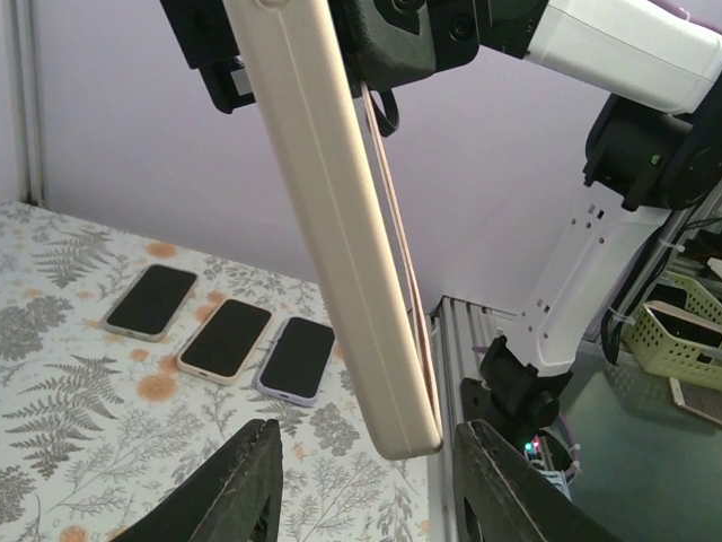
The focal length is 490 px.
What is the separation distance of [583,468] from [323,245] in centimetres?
65.9

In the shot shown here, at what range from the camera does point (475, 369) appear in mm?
721

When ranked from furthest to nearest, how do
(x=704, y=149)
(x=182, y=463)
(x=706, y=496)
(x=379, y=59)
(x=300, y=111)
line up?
1. (x=706, y=496)
2. (x=182, y=463)
3. (x=704, y=149)
4. (x=379, y=59)
5. (x=300, y=111)

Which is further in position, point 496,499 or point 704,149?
point 704,149

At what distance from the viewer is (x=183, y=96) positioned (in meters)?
0.74

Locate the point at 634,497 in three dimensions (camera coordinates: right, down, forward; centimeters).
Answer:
(33.4, 27.6, 59.1)

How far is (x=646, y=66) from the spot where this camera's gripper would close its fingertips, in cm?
33.9

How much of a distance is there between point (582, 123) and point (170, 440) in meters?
0.68

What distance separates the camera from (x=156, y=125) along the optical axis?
2.491 ft

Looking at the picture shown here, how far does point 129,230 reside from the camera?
85.1 cm

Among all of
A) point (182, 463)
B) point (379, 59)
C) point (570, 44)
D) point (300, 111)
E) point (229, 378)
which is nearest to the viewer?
point (300, 111)

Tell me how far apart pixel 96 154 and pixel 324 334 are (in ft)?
1.58

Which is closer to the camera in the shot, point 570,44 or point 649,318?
point 570,44

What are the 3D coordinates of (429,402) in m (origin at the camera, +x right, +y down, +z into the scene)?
(0.012, 0.023, 0.086)

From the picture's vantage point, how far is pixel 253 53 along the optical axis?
0.06 m

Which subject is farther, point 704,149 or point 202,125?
point 202,125

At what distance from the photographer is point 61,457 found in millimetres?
448

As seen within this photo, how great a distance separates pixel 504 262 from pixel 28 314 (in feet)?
2.29

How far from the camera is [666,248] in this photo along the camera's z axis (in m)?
0.77

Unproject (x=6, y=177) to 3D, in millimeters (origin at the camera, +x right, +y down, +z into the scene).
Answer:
(-561, -147, 763)

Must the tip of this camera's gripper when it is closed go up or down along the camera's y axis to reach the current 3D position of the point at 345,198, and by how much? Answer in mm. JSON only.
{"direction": "up", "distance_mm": 44}

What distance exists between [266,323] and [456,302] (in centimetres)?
35.9

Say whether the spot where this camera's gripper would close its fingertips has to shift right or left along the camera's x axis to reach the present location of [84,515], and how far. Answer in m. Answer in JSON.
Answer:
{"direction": "left", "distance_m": 0.237}

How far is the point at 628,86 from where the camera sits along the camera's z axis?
0.33m

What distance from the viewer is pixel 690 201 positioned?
0.39 m

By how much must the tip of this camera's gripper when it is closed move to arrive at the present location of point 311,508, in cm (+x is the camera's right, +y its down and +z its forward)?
(-4.9, 19.6, 37.7)
